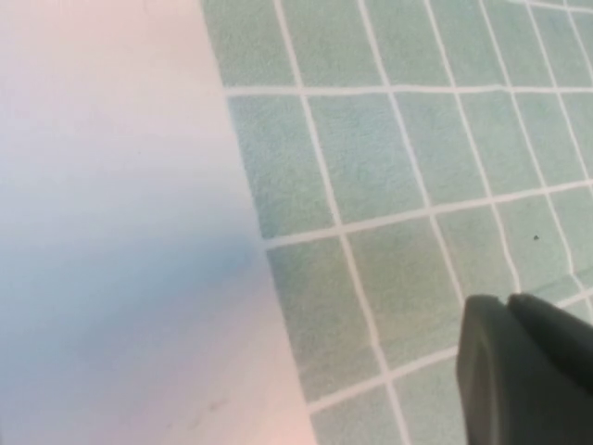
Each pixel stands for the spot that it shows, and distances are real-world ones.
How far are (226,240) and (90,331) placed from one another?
43 millimetres

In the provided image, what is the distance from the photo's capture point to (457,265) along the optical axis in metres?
0.202

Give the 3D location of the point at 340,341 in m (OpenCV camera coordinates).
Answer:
(0.015, 0.034, 0.166)

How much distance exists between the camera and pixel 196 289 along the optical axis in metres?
0.147

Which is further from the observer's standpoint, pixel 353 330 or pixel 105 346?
pixel 353 330

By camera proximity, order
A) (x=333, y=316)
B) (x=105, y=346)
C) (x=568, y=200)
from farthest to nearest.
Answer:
(x=568, y=200) > (x=333, y=316) > (x=105, y=346)

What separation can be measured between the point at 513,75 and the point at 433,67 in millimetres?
53

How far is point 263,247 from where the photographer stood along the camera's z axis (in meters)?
0.161

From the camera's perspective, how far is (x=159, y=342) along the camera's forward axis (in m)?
0.138

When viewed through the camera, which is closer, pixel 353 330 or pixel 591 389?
pixel 591 389

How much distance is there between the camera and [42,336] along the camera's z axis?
12.5 cm

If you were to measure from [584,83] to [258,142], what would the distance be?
20.4cm

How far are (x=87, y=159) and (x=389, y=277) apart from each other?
0.099m

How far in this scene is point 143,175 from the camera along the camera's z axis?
0.147 metres

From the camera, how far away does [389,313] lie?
0.588 ft

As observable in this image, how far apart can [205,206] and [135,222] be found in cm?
2.0

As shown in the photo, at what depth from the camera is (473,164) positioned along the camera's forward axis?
222mm

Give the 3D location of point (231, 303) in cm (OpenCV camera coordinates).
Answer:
(-1.6, 2.0, 15.1)

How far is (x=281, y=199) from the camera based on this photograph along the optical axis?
0.168 meters

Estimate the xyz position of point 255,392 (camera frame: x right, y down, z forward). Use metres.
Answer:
(-0.009, 0.043, 0.148)

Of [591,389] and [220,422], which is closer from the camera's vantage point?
[591,389]

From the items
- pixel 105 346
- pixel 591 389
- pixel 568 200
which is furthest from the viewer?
pixel 568 200

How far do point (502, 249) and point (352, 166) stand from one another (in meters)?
0.074
